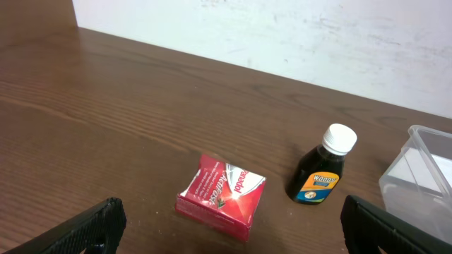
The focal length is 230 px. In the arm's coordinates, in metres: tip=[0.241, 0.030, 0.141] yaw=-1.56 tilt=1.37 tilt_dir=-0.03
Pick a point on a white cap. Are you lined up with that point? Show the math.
White cap: at (340, 137)
Going straight down, the gripper lands: below the picture
Gap right in the picture ≈ 0.125 m
Gap up in the picture ≈ 0.125 m
Picture right, in the arm's axes = (cos(yaw), sin(yaw)) = (cos(-1.56), sin(-1.56)) = (0.011, -1.000)
Picture up, in the arm's axes = (-sin(yaw), cos(yaw)) = (1.000, 0.011)
Move = gap right × picture right + gap up × picture up = 0.125 × (0.011, -1.000) + 0.125 × (1.000, 0.011) = (0.126, -0.124) m
Goal = tip + move = (0.241, 0.030) + (0.126, -0.124) = (0.367, -0.094) m
Length of the move = √(0.126² + (-0.124)²) = 0.177 m
Lined up (within 0.02 m)? 0.177 ≥ 0.02, so no
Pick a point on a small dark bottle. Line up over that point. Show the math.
Small dark bottle: at (318, 176)
Going straight down, the gripper lands: below the picture
Gap right in the picture ≈ 0.124 m
Gap up in the picture ≈ 0.119 m
Picture right, in the arm's axes = (cos(yaw), sin(yaw)) = (cos(-1.56), sin(-1.56)) = (0.011, -1.000)
Picture up, in the arm's axes = (-sin(yaw), cos(yaw)) = (1.000, 0.011)
Move = gap right × picture right + gap up × picture up = 0.124 × (0.011, -1.000) + 0.119 × (1.000, 0.011) = (0.120, -0.123) m
Goal = tip + move = (0.241, 0.030) + (0.120, -0.123) = (0.361, -0.093) m
Length of the move = √(0.120² + (-0.123)²) = 0.172 m
Lined up already (within 0.02 m)? 0.172 ≥ 0.02, so no
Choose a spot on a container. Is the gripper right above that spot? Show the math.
Container: at (417, 178)
Going straight down, the gripper lands: below the picture
Gap right in the picture ≈ 0.245 m
Gap up in the picture ≈ 0.122 m
Picture right, in the arm's axes = (cos(yaw), sin(yaw)) = (cos(-1.56), sin(-1.56)) = (0.011, -1.000)
Picture up, in the arm's axes = (-sin(yaw), cos(yaw)) = (1.000, 0.011)
Move = gap right × picture right + gap up × picture up = 0.245 × (0.011, -1.000) + 0.122 × (1.000, 0.011) = (0.125, -0.244) m
Goal = tip + move = (0.241, 0.030) + (0.125, -0.244) = (0.366, -0.214) m
Length of the move = √(0.125² + (-0.244)²) = 0.274 m
Lined up (within 0.02 m)? 0.274 ≥ 0.02, so no
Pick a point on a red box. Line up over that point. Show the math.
Red box: at (219, 200)
Going straight down, the gripper lands: below the picture
Gap right in the picture ≈ 0.015 m
Gap up in the picture ≈ 0.091 m
Picture right, in the arm's axes = (cos(yaw), sin(yaw)) = (cos(-1.56), sin(-1.56)) = (0.011, -1.000)
Picture up, in the arm's axes = (-sin(yaw), cos(yaw)) = (1.000, 0.011)
Move = gap right × picture right + gap up × picture up = 0.015 × (0.011, -1.000) + 0.091 × (1.000, 0.011) = (0.091, -0.014) m
Goal = tip + move = (0.241, 0.030) + (0.091, -0.014) = (0.332, 0.016) m
Length of the move = √(0.091² + (-0.014)²) = 0.092 m
Lined up already (within 0.02 m)? 0.092 ≥ 0.02, so no
